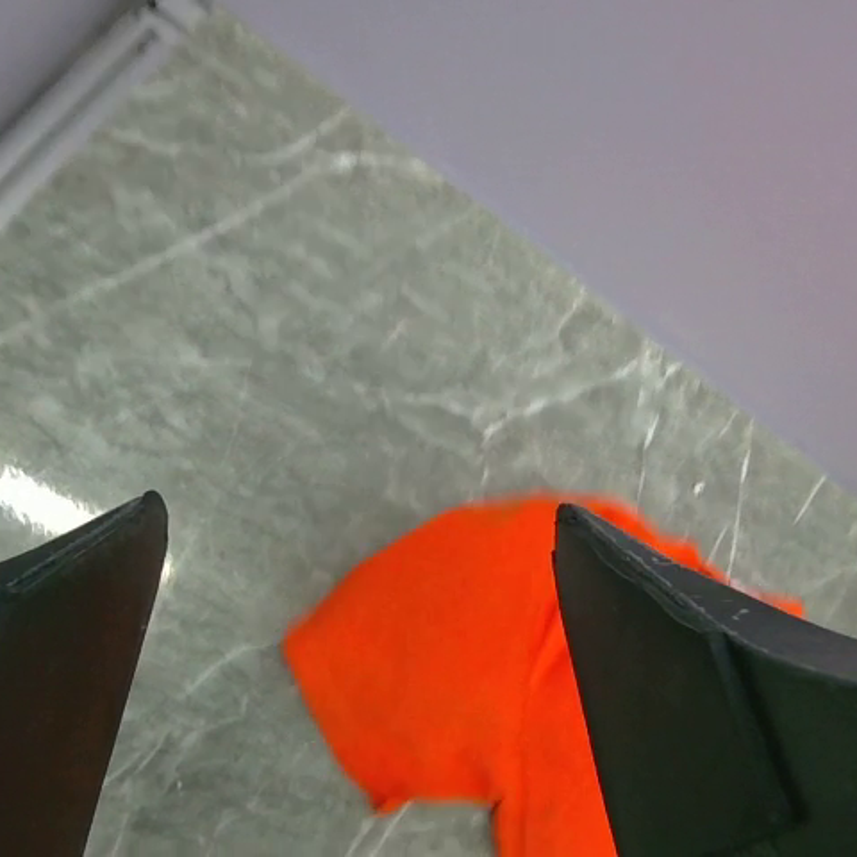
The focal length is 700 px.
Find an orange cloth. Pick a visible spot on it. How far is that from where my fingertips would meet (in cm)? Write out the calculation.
Where the fingertips would meet: pixel (357, 516), depth ≈ 14.9 cm
Orange cloth: pixel (432, 668), depth ≈ 42.6 cm
Forward = object depth - fingertip depth = 42.6 - 14.9 = 27.7 cm
Right of the fingertips ≈ 3.5 cm
Down from the fingertips ≈ 12.6 cm
Distance = √(forward² + right² + down²) = √(27.7² + 3.5² + 12.6²) = 30.6 cm
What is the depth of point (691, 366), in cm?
57.8
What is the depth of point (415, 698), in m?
0.418
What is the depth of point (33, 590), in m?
0.094
